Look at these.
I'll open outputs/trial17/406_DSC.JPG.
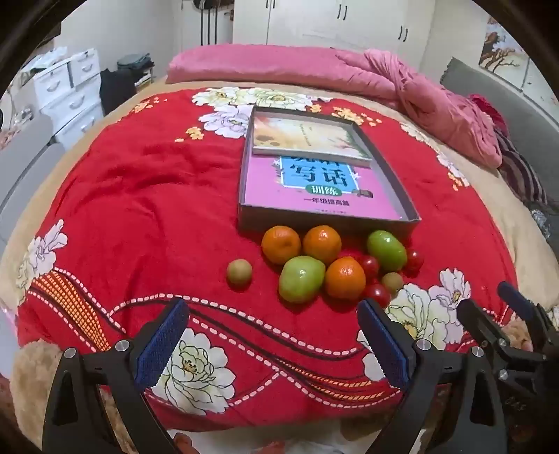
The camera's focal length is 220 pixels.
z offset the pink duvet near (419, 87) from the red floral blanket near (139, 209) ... 24.4 cm
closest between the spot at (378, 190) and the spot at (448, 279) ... the spot at (448, 279)
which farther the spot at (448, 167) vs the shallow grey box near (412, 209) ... the spot at (448, 167)
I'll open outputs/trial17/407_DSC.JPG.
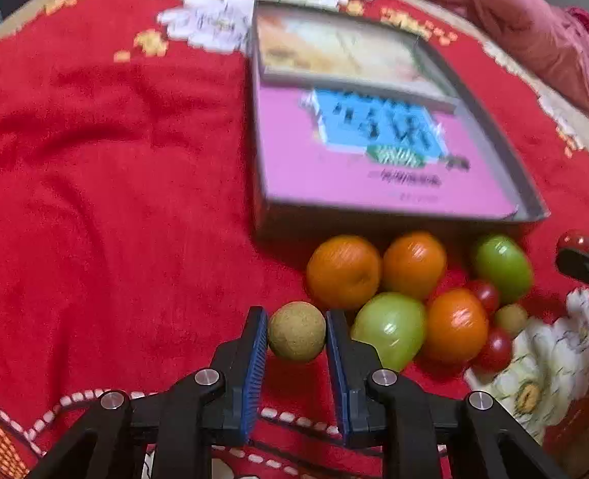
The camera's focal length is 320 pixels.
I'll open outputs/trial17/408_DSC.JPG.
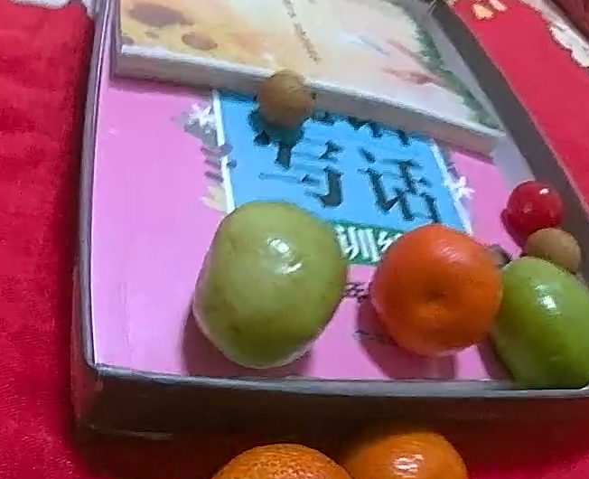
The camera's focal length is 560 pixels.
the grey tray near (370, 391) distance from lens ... 12.9 cm
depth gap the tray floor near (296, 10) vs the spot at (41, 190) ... 13.0 cm
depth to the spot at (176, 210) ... 18.1 cm
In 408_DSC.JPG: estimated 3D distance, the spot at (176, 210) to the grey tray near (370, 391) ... 8.9 cm
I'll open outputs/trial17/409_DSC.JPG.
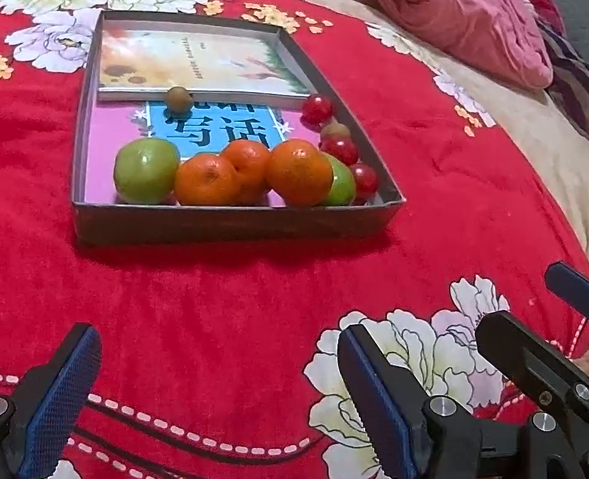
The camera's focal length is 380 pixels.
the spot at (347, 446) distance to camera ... 19.4 cm
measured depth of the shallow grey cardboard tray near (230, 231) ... 23.0 cm
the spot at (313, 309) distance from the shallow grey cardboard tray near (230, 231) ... 7.0 cm
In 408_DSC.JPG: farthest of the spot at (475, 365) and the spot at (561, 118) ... the spot at (561, 118)
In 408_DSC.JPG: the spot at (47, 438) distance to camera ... 12.0 cm
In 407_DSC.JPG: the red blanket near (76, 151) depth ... 18.2 cm
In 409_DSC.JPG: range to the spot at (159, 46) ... 34.3 cm
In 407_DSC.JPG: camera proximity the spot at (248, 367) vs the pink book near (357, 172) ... the spot at (248, 367)
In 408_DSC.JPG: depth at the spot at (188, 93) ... 22.2 cm
